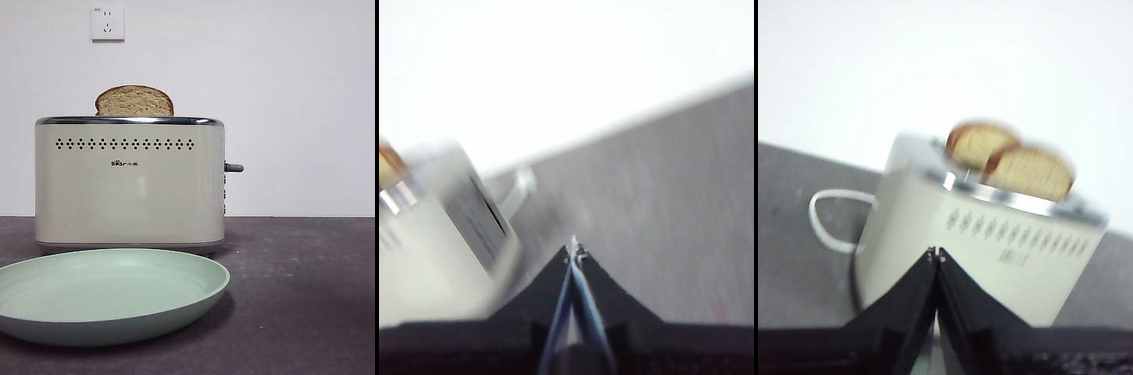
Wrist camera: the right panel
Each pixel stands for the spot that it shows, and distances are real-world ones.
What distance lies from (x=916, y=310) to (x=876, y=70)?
28.77 inches

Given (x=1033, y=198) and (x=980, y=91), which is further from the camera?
(x=980, y=91)

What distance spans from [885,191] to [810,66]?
0.453m

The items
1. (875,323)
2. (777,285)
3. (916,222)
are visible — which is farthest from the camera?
(777,285)

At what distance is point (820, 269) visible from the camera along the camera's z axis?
1.428ft

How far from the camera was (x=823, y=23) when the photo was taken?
68.5 centimetres

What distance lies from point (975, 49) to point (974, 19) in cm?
5.9

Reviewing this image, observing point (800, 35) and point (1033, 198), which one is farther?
point (800, 35)

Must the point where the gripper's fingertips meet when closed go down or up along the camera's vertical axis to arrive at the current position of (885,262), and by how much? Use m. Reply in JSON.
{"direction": "down", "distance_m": 0.048}

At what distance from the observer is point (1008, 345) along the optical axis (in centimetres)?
5.4

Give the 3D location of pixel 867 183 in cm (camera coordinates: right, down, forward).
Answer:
(-16.9, -0.9, 75.9)

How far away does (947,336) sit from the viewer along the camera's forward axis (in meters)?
0.100

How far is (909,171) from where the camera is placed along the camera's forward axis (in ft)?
1.116

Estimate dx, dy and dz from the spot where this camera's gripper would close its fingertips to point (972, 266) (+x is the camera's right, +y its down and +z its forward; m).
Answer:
(0.031, 0.052, 0.222)

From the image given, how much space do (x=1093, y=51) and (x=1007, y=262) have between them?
0.699 metres

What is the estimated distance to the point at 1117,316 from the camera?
620 mm

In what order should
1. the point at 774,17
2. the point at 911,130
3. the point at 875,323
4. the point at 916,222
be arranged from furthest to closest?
the point at 911,130 > the point at 774,17 > the point at 916,222 > the point at 875,323

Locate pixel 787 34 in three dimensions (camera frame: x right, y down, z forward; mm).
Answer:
(-302, -293, 676)

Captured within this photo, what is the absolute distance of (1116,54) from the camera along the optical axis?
877 millimetres

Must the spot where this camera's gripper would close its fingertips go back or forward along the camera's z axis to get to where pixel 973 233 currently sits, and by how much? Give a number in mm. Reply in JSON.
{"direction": "forward", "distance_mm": 206}

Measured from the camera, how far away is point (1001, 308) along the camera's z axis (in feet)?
0.286

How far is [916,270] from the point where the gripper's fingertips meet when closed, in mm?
25

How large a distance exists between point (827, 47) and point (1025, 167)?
20.84 inches

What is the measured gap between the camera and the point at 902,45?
74.2cm

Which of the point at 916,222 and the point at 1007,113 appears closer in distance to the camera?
the point at 916,222

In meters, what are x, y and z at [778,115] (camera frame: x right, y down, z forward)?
(-0.346, -0.150, 0.730)

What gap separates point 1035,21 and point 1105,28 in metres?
0.181
